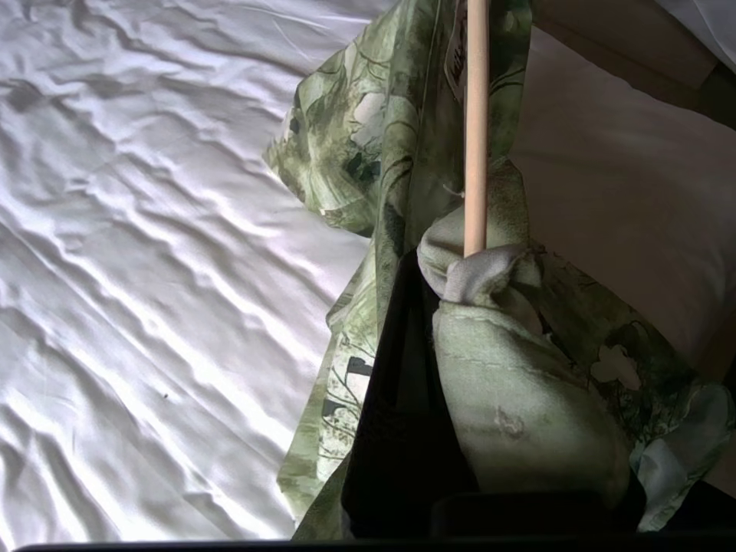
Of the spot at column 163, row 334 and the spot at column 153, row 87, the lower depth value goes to the spot at column 163, row 334.
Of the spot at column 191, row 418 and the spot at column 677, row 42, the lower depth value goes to the spot at column 191, row 418.
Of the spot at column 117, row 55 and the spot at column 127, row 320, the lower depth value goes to the spot at column 127, row 320.
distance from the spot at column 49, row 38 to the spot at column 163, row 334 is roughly 17.1 inches
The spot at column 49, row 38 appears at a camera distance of 25.1 inches.
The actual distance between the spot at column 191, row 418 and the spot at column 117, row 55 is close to 17.8 inches.
